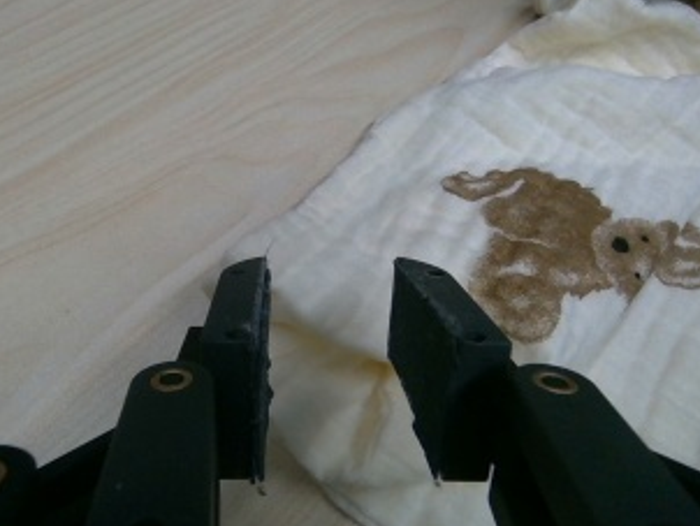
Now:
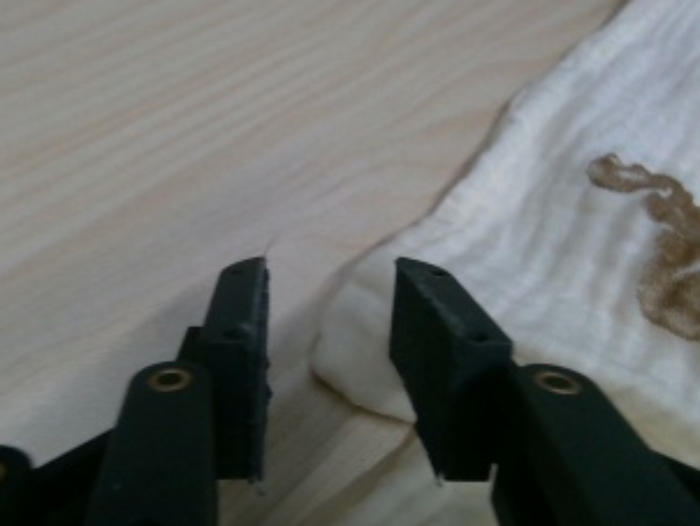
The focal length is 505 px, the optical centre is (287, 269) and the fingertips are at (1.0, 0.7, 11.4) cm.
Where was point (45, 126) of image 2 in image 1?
[12, 89]
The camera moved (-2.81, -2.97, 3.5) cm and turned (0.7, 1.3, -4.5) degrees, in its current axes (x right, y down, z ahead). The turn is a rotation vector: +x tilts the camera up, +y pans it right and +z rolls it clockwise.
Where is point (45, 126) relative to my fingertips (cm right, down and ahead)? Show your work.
Match in image 1: (12, 89)
Lens distortion: small
Without the rotation = (12, 89) rotated by (-0.7, -1.3, 4.5) degrees = (13, 72)
Parallax in y = 72 - 126 = -54 px
Pixels from centre = 72 - 269 = -197 px
Depth = (focal length * move down - pixels from centre * move ahead) / parallax = (505 * (-2.97) - (-197) * 3.5) / (-54) = (-1499.85 - (-689.5)) / (-54) = -810.35 / (-54) = 15.0 cm
Right of the camera = (x - centre x) * depth / focal length = (45 - 287) * 15.0 / 505 = -7.2 cm
Down from the camera = (y - centre y) * depth / focal length = (126 - 269) * 15.0 / 505 = -4.2 cm
From the fingertips = (right, down, depth) - fingertips = (-7.2, -4.2, 15.0) - (1.0, 0.7, 11.4) = (-8.2, -4.9, 3.6) cm
Between the fingers? no
